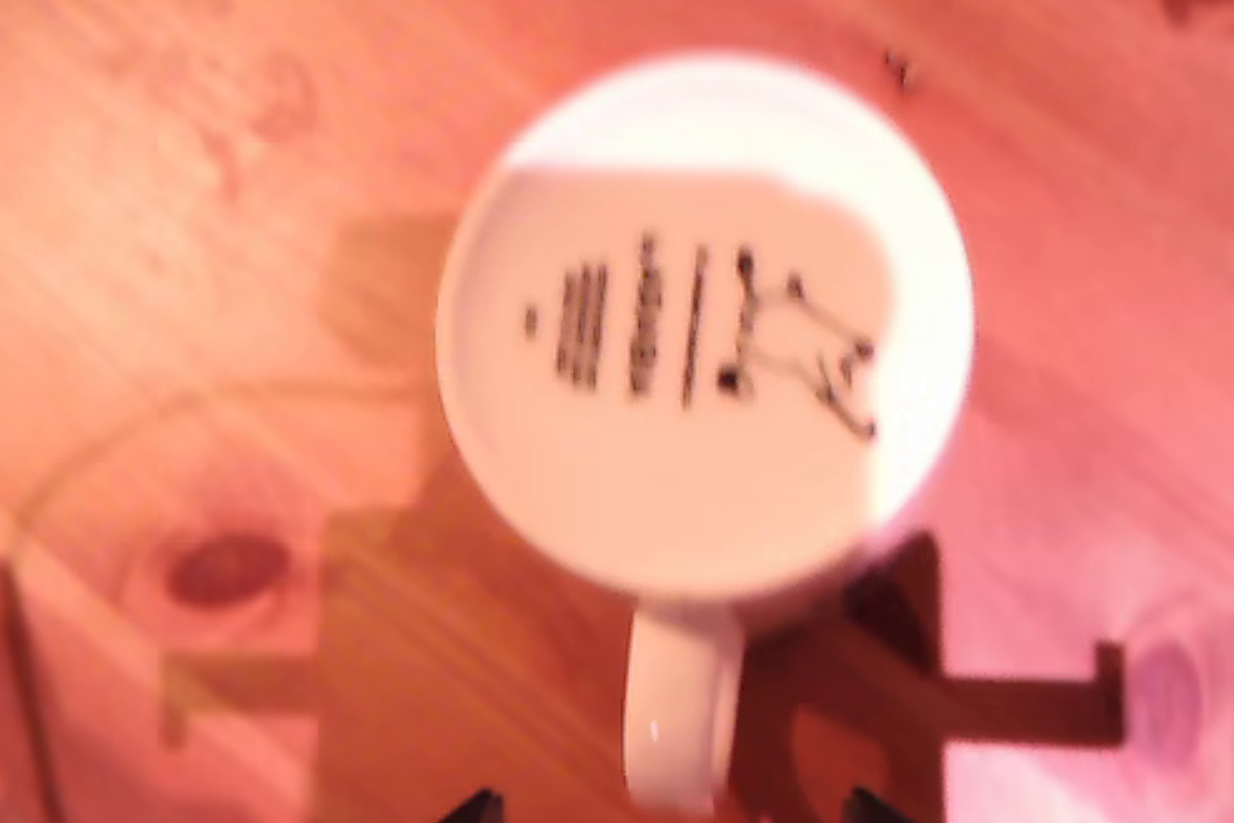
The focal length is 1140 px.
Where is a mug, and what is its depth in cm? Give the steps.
Location: (702, 331)
Opposite edges: (504, 520), (970, 283)
Span in pixels = √((970 - 504)² + (520 - 283)²) = 523 px
Real span ≈ 6.7 cm
Distance = focal length · real span / span in pixels = 1140 · 6.7 / 523 = 14.6 cm
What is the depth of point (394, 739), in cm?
23.6
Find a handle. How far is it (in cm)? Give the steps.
Location: (684, 656)
Opposite edges: (626, 702), (735, 714)
Span in pixels = √((735 - 626)² + (714 - 702)²) = 110 px
Real span ≈ 1.7 cm
Distance = focal length · real span / span in pixels = 1140 · 1.7 / 110 = 17.6 cm
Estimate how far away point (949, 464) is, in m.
0.223
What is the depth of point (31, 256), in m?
0.251
